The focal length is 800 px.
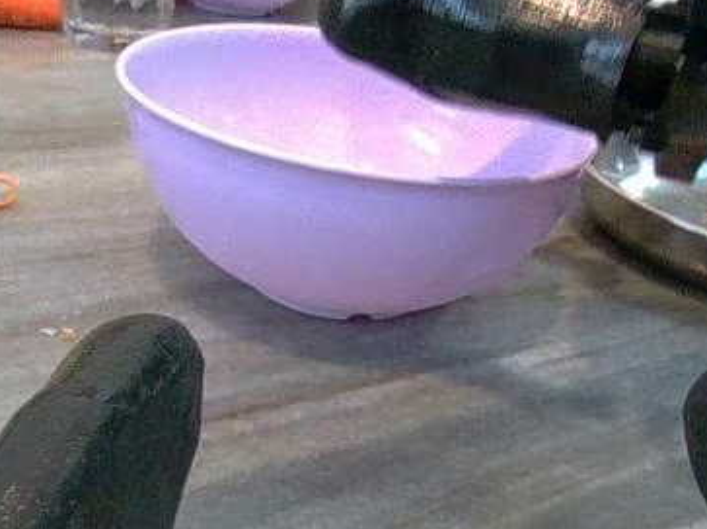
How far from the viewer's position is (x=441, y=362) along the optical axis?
0.232m

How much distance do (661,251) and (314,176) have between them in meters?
0.168

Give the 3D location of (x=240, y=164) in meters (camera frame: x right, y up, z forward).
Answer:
(-0.027, 0.024, 0.194)

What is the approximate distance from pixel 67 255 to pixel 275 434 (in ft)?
0.348

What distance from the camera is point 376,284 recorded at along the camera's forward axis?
216mm

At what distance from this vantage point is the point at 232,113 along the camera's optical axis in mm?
283

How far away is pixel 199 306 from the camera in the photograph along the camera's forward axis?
24.2cm

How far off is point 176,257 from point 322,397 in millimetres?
84

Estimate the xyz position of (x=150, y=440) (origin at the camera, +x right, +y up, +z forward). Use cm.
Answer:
(-2.1, -1.8, 8.1)

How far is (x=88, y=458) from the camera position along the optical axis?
67mm

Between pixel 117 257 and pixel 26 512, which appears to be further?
pixel 117 257

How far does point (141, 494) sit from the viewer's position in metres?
0.077

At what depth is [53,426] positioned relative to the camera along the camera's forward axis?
0.070 metres

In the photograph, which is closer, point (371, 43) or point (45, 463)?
point (45, 463)

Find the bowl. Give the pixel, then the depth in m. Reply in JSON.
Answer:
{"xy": [353, 191], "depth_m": 0.188}

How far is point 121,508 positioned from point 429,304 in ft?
0.553

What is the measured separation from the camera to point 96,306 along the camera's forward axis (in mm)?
235
